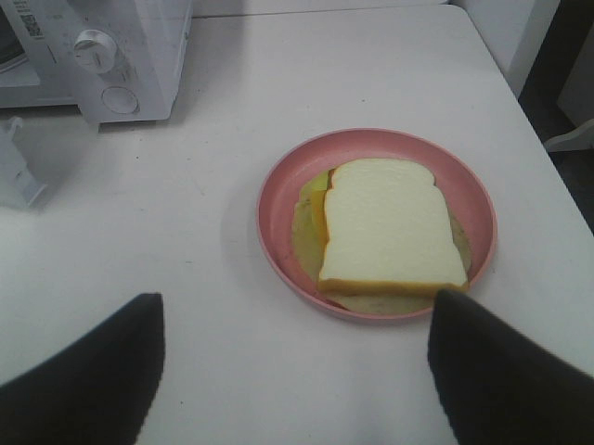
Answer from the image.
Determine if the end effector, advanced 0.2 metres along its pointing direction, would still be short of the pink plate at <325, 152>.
Yes

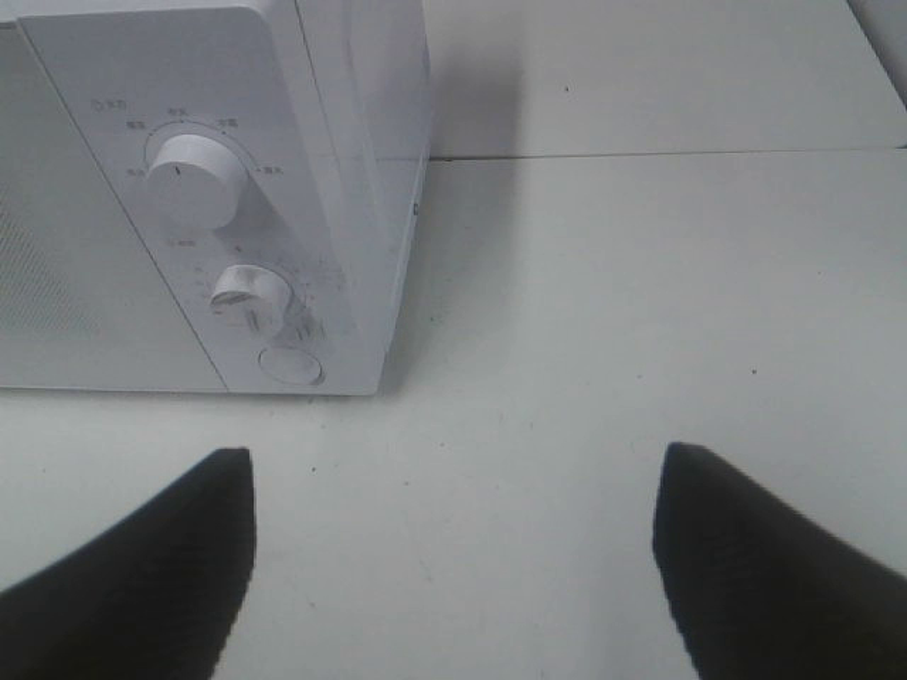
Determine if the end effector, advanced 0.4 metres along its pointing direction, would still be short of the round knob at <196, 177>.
No

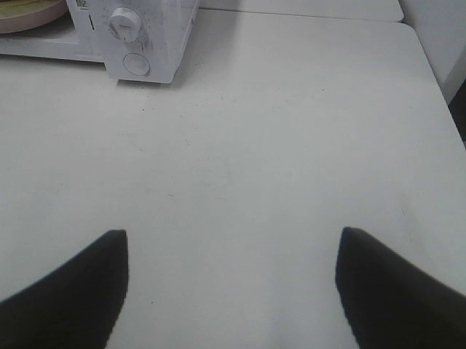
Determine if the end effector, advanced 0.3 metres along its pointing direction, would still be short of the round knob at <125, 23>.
Yes

